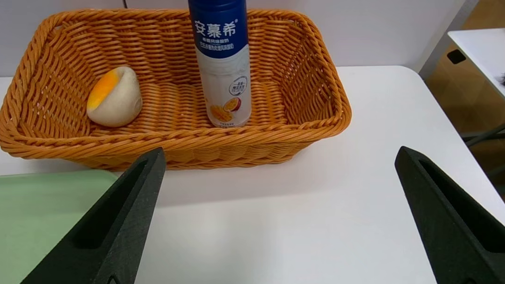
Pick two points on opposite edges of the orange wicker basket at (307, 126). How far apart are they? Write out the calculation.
Real span ≈ 30.1 cm
Edge pixels: (7, 89), (344, 89)
Span in the image = 344 − 7 = 337 px
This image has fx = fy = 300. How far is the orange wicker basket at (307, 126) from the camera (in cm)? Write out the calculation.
Depth = focal length × real span ÷ span in the image = 300 × 30.1 ÷ 337 = 26.8 cm
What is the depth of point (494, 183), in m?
1.246
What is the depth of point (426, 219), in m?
0.102
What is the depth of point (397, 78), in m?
0.466
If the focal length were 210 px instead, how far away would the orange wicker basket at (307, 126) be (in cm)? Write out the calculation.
Depth = focal length × real span ÷ span in the image = 210 × 30.1 ÷ 337 = 18.8 cm
